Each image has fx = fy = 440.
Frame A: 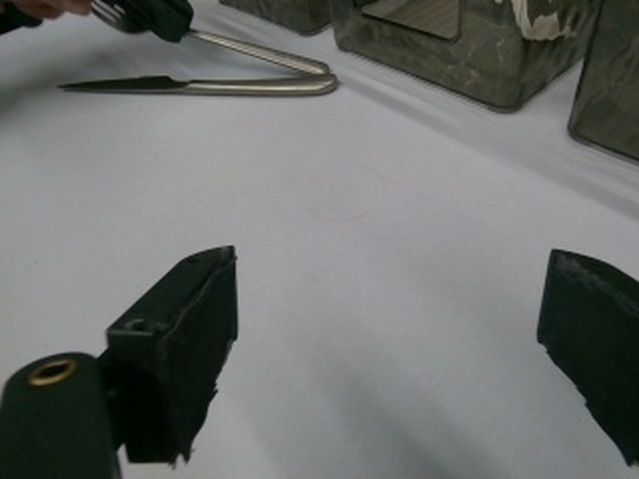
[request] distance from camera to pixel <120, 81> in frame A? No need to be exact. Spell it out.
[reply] thirty-five centimetres
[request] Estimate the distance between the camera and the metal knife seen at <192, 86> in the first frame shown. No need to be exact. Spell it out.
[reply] thirty-one centimetres
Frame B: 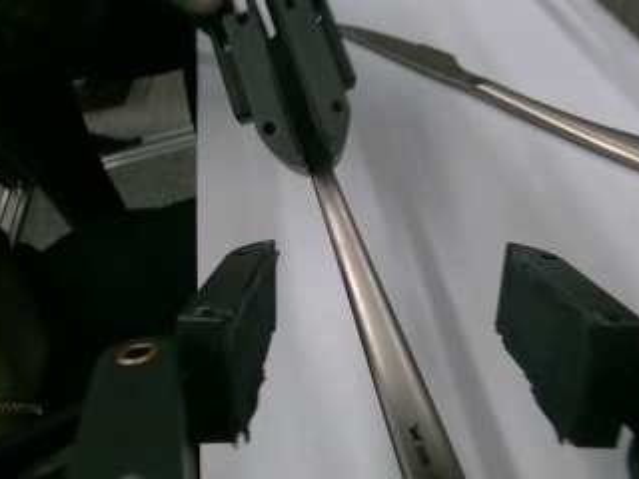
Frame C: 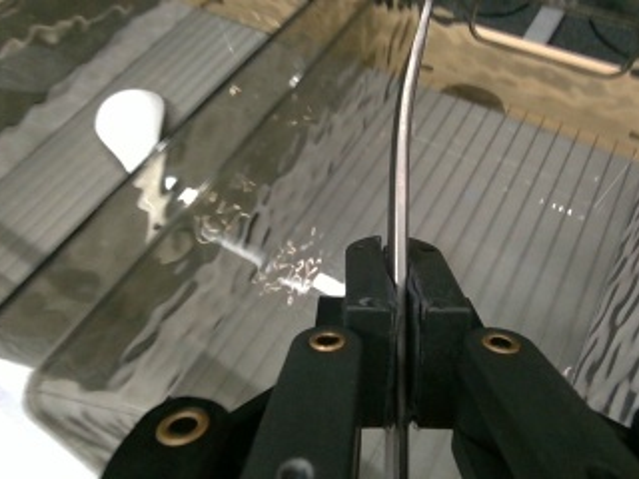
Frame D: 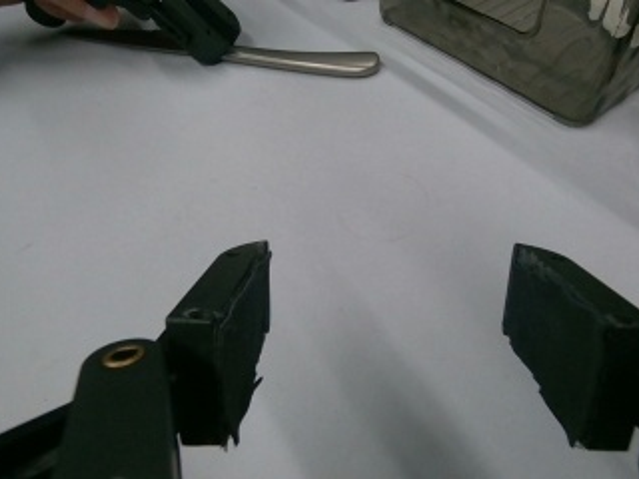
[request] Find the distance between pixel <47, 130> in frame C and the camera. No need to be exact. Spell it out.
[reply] twenty-eight centimetres
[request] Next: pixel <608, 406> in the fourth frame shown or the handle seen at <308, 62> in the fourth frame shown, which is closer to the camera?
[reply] pixel <608, 406> in the fourth frame shown
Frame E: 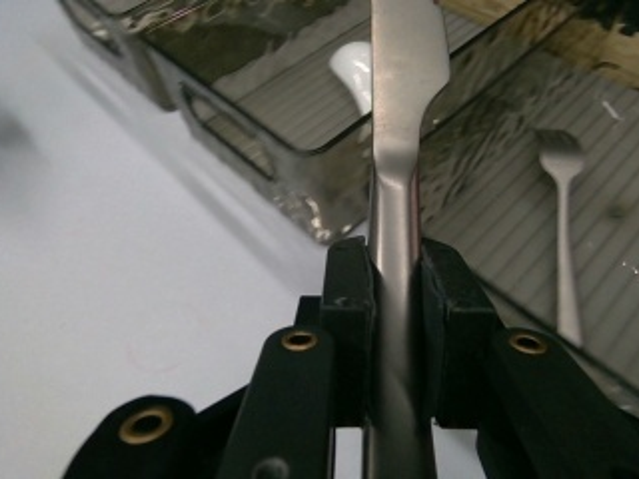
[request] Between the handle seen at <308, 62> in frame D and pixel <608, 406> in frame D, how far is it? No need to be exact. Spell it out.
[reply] twenty-three centimetres
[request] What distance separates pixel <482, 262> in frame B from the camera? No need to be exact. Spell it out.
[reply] eighteen centimetres
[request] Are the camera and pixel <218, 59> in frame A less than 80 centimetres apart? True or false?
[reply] true
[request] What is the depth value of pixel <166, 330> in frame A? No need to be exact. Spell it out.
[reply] seven centimetres
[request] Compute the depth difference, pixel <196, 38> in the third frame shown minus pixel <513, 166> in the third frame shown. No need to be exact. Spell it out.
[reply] eight centimetres
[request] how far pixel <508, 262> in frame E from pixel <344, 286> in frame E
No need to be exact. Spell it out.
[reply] eighteen centimetres
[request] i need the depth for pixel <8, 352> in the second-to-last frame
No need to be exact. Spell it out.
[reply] seventeen centimetres
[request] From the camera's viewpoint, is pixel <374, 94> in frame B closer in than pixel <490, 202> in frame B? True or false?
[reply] false
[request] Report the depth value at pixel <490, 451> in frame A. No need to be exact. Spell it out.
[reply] thirteen centimetres
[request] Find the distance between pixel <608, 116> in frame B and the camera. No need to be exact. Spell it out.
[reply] twenty-one centimetres
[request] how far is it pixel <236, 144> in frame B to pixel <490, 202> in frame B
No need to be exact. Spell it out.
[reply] fifteen centimetres
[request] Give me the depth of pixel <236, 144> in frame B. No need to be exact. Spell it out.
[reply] twenty-six centimetres
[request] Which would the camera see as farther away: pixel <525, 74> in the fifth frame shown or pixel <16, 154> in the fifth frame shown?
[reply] pixel <16, 154> in the fifth frame shown
